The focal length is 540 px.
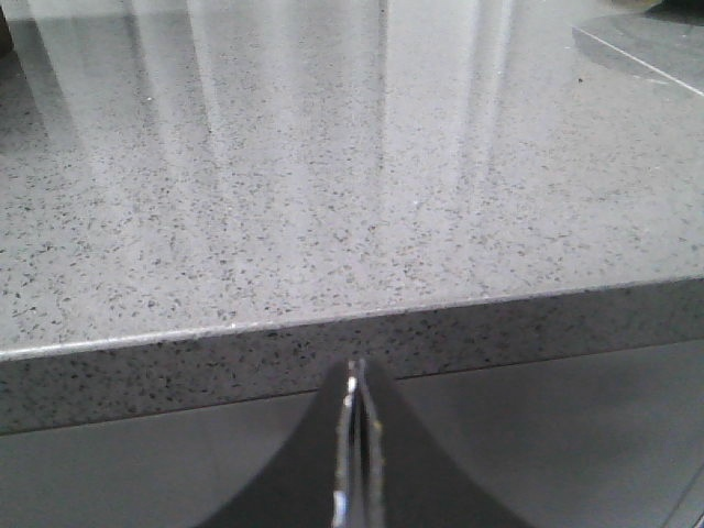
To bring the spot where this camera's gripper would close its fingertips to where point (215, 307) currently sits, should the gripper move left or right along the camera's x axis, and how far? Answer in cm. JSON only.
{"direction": "left", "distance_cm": 5.4}

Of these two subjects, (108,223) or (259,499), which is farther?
(108,223)

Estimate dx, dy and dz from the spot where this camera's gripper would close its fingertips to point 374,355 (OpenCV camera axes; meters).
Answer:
(0.007, 0.009, 0.095)

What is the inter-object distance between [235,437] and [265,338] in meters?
0.053

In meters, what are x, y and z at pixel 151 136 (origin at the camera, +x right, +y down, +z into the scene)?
(-0.121, -0.069, 0.321)

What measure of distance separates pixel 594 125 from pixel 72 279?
0.982 feet

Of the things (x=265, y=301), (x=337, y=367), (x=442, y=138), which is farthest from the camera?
(x=442, y=138)

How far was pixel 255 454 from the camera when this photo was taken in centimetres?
23.0

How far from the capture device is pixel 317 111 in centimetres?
35.3

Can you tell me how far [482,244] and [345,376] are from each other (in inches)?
5.75

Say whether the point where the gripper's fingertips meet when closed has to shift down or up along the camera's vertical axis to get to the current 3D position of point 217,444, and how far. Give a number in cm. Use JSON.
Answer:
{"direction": "down", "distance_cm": 4.7}

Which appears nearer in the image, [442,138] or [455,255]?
[455,255]

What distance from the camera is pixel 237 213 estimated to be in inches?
10.02

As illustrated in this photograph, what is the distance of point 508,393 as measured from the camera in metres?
0.237

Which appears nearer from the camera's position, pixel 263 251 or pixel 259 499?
pixel 259 499

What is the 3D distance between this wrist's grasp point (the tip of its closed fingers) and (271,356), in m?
0.092

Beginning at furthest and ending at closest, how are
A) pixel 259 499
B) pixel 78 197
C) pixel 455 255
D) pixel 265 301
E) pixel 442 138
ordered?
pixel 442 138 → pixel 78 197 → pixel 455 255 → pixel 265 301 → pixel 259 499

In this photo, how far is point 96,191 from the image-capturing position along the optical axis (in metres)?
0.270

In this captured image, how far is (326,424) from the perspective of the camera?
86mm

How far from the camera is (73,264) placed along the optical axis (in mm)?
224

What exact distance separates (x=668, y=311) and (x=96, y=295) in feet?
0.755

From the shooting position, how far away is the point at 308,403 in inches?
8.60

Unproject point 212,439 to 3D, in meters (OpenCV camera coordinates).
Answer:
(-0.058, 0.076, 0.220)

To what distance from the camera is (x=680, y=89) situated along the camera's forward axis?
386 mm

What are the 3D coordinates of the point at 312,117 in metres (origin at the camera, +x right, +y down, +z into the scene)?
(-0.028, -0.087, 0.346)

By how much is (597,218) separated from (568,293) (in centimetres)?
6.0

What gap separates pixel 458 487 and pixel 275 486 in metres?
0.023
